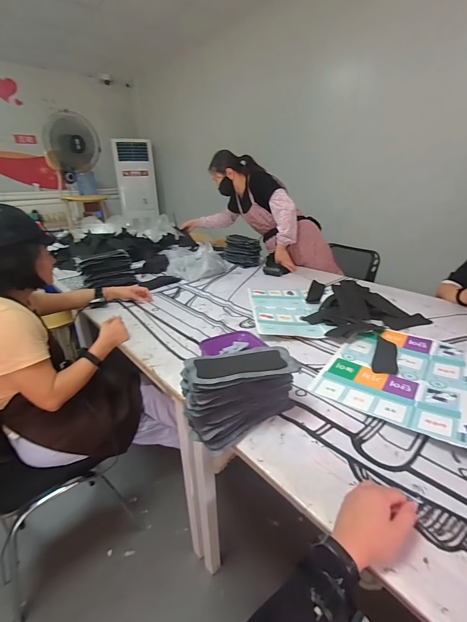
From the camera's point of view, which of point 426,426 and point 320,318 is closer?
point 426,426

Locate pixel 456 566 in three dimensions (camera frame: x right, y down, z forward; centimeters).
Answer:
(32.2, 37.0, 43.5)

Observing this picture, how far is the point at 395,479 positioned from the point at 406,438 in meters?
0.117

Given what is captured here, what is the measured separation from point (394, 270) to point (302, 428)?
1.666 meters

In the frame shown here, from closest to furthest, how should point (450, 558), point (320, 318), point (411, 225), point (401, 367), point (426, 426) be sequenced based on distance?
point (450, 558)
point (426, 426)
point (401, 367)
point (320, 318)
point (411, 225)

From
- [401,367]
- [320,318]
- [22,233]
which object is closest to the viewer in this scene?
[401,367]

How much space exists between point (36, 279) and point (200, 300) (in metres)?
0.647

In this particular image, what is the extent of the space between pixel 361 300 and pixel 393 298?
14.63 inches

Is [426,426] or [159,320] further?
[159,320]

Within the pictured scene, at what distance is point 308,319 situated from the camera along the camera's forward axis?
1.191 metres

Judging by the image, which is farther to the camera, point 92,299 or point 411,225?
point 411,225

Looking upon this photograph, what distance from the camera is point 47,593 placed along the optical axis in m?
1.114

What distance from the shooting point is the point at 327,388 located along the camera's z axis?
0.792 metres

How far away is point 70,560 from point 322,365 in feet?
4.093

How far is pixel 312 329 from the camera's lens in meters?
1.086

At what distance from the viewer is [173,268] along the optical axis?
1765 mm

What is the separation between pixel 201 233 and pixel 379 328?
1.699 meters

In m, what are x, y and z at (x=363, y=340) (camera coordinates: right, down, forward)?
(0.430, 0.099, 0.996)

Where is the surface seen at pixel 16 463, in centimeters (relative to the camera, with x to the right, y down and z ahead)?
(-70.0, 49.2, 97.3)

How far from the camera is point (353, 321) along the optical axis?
107.5cm

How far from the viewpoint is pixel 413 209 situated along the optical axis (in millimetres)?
1755

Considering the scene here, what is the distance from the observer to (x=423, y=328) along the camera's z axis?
1.101 meters

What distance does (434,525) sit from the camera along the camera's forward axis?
1.593 feet
